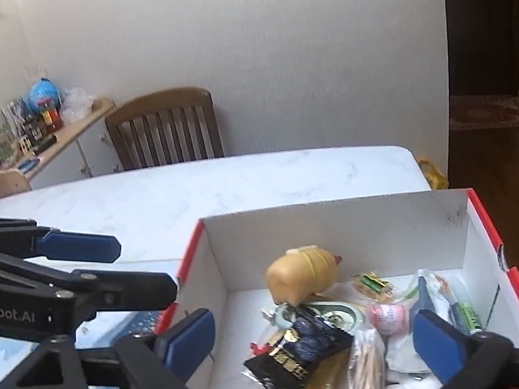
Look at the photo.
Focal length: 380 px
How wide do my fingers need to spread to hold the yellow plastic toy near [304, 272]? Approx. 2.7 in.
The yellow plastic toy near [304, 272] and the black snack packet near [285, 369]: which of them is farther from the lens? The yellow plastic toy.
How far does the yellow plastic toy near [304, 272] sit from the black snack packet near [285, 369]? Approx. 3.6 in.
